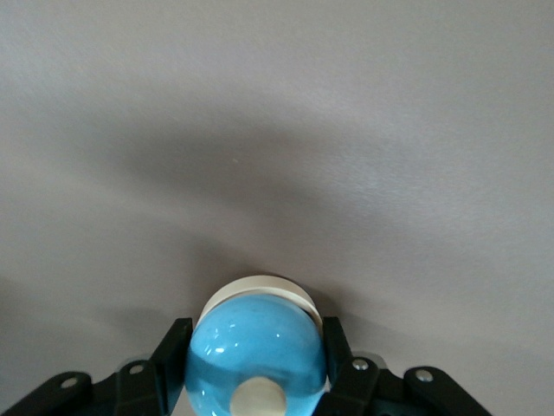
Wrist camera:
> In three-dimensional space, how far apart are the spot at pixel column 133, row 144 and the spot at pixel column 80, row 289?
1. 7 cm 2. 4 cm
1
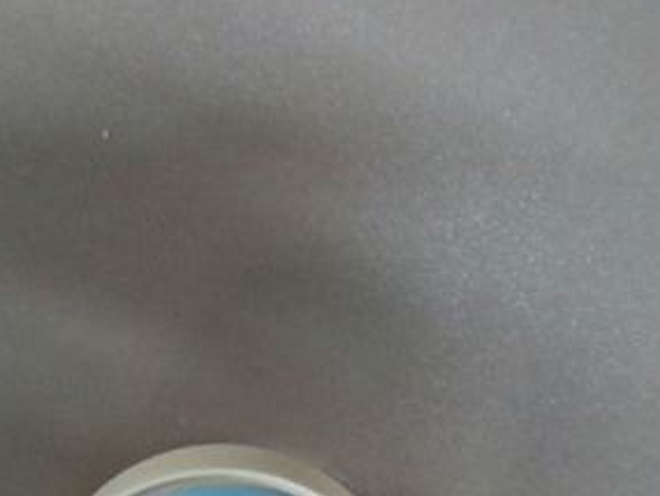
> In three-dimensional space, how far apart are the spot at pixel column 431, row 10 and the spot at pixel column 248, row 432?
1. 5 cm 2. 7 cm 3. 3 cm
2
